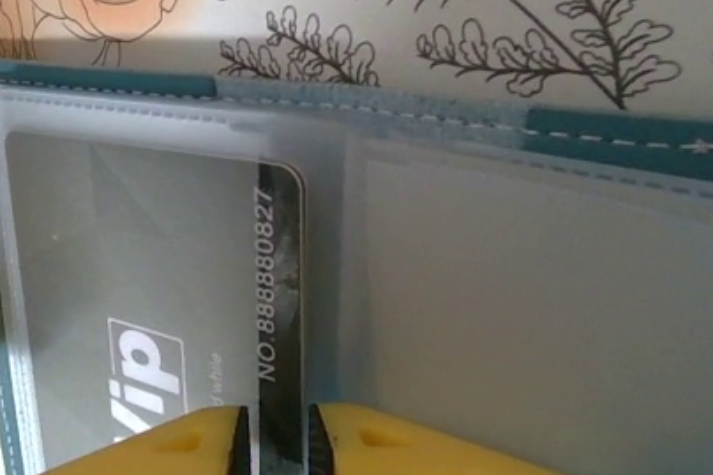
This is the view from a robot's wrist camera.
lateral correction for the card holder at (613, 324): Right.
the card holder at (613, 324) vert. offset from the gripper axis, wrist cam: Up: 27mm.
